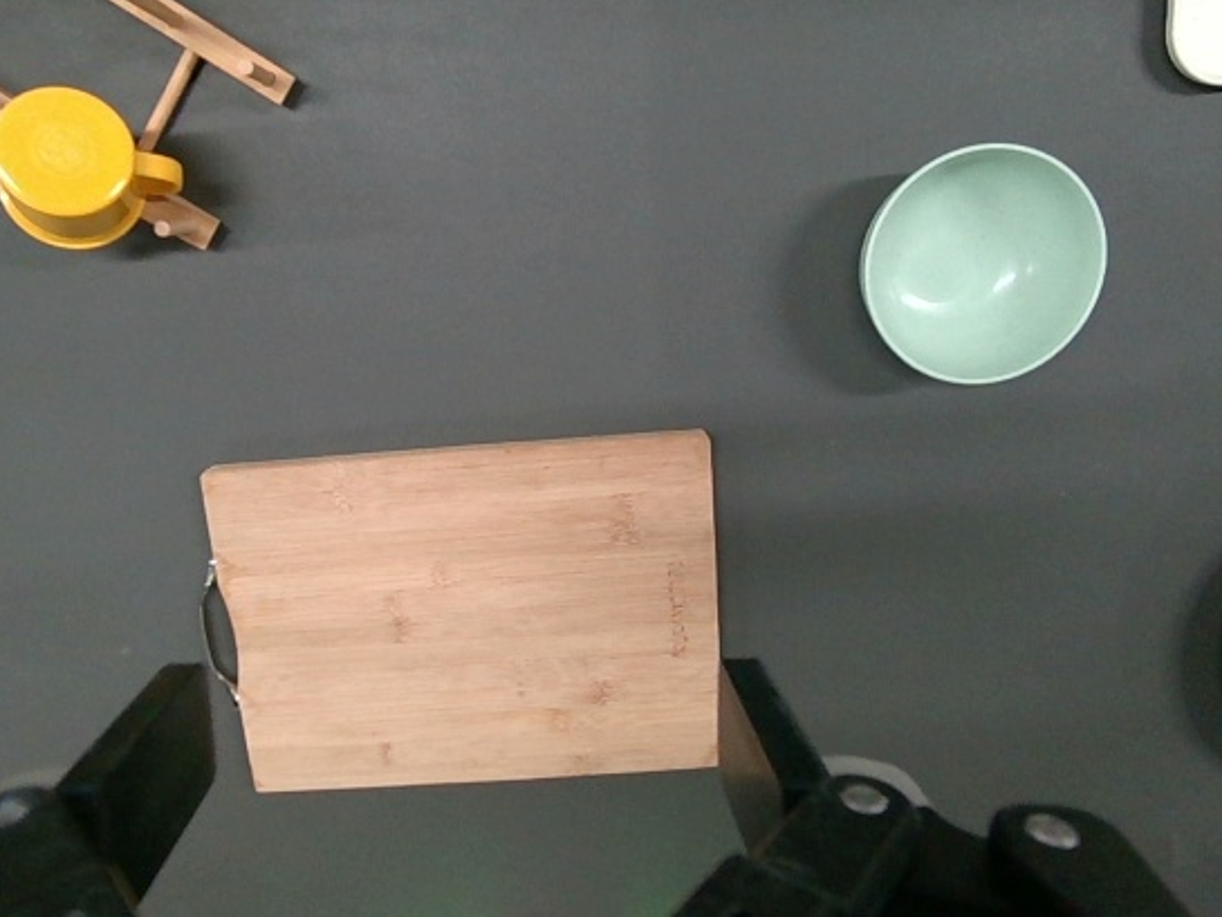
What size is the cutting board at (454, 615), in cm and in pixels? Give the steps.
Physical size ≈ 32.4 cm
Edge pixels: (234, 630), (715, 598)
Size in the image = √((715 − 234)² + (630 − 598)²) = 482 px
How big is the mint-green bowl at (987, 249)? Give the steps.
Physical size ≈ 12.9 cm
Edge pixels: (904, 183), (1065, 344)
Size in the image = √((1065 − 904)² + (344 − 183)²) = 228 px
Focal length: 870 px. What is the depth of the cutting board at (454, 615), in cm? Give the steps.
Depth = focal length × physical size ÷ size in the image = 870 × 32.4 ÷ 482 = 58.5 cm
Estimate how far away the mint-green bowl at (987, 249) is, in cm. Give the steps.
Depth = focal length × physical size ÷ size in the image = 870 × 12.9 ÷ 228 = 49.2 cm
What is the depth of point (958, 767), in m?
0.60
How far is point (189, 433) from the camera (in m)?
0.57
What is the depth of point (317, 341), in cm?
55.8
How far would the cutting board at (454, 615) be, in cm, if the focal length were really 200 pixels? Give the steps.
Depth = focal length × physical size ÷ size in the image = 200 × 32.4 ÷ 482 = 13.4 cm
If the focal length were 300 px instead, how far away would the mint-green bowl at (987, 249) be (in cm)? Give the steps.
Depth = focal length × physical size ÷ size in the image = 300 × 12.9 ÷ 228 = 17.0 cm
